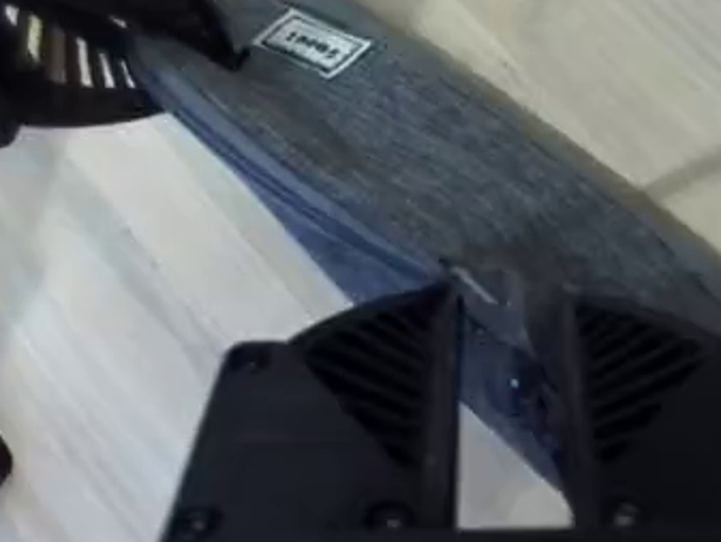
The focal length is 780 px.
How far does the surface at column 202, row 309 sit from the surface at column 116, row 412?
My estimate is 7.8cm.
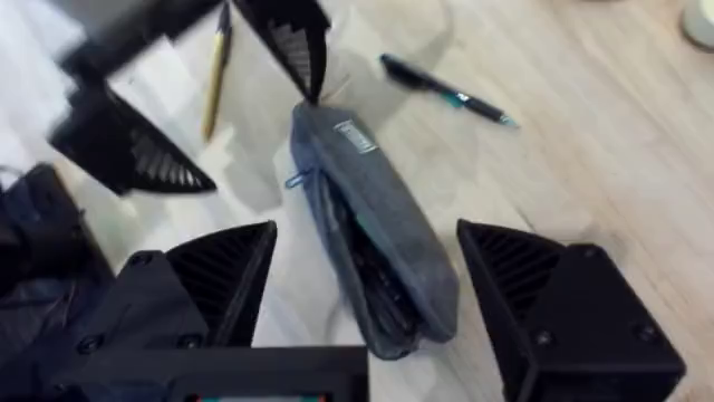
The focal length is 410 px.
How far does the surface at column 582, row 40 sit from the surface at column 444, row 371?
My estimate is 32.3cm.
